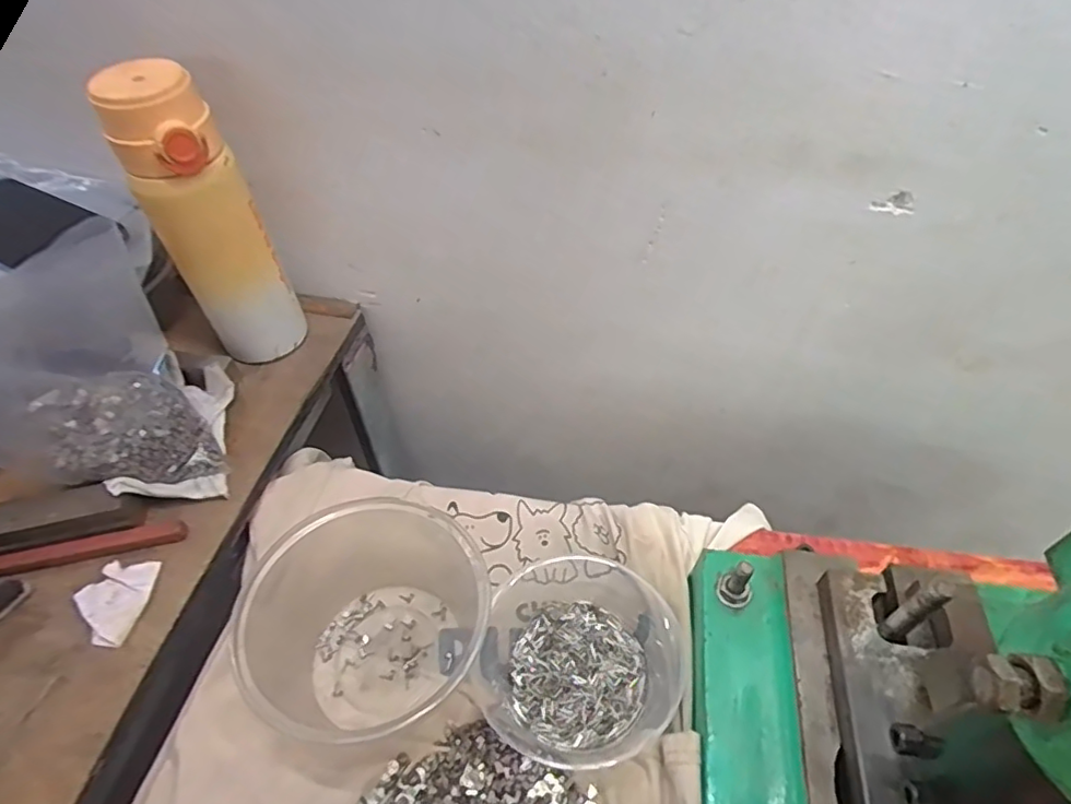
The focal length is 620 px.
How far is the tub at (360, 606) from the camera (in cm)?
39.9
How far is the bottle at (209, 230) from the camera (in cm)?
43.5
